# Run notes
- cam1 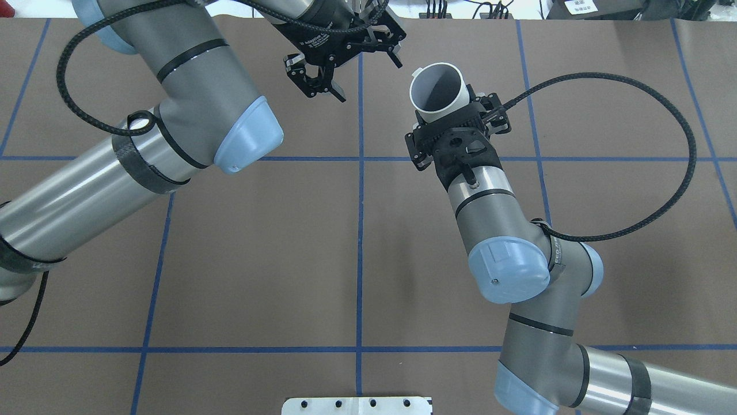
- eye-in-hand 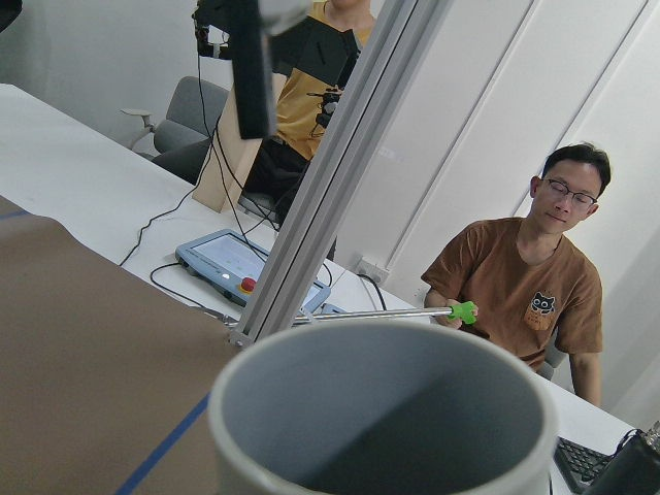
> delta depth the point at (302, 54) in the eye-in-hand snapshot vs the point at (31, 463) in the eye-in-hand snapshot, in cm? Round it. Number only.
75
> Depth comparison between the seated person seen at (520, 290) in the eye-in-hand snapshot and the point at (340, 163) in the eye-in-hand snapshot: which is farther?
seated person seen at (520, 290) in the eye-in-hand snapshot
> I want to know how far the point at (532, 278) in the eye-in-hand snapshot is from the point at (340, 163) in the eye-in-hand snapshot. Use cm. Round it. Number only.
116
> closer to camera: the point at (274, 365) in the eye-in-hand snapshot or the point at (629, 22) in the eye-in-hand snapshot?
point at (274, 365) in the eye-in-hand snapshot
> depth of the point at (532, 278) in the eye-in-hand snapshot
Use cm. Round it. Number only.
150
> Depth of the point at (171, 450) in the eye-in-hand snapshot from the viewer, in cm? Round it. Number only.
45
